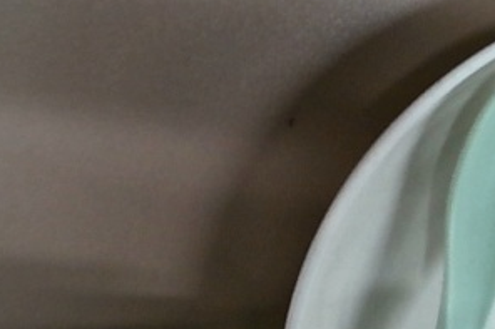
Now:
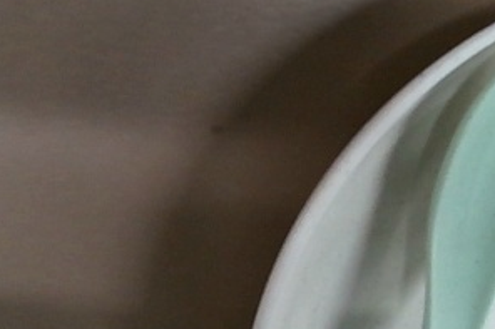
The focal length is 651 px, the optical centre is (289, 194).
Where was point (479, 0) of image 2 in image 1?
[490, 18]
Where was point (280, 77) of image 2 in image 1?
[319, 84]
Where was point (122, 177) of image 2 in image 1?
[188, 168]
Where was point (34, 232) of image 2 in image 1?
[115, 213]
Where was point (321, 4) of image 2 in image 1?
[355, 22]
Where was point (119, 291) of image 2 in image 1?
[183, 264]
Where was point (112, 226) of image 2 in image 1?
[179, 209]
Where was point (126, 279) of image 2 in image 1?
[189, 254]
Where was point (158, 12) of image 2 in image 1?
[220, 30]
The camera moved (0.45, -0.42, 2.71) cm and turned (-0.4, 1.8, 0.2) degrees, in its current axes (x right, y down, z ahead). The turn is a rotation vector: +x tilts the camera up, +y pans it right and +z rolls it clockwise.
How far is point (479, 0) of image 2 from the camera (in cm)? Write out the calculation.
Match in image 1: (490, 18)
Lens distortion: small
Without the rotation = (490, 18) rotated by (0.4, -1.8, -0.2) degrees = (468, 14)
Disparity in y = 14 - 0 = 14 px
Pixels from centre = 14 - 194 = -180 px
Depth = (focal length · move down - pixels from centre · move ahead) / disparity = (651 · (-0.42) - (-180) · 2.71) / 14 = (-273.42 - (-487.8)) / 14 = 214.38 / 14 = 15.3 cm
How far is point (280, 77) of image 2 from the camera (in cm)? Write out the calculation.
Match in image 1: (319, 84)
Lens distortion: small
Without the rotation = (319, 84) rotated by (0.4, -1.8, -0.2) degrees = (298, 79)
Disparity in x = 298 - 280 = 18 px
Pixels from centre = 298 - 289 = 9 px
Depth = (focal length · move right - pixels from centre · move ahead) / disparity = (651 · 0.45 - 9 · 2.71) / 18 = (292.95 - 24.39) / 18 = 268.56 / 18 = 14.9 cm
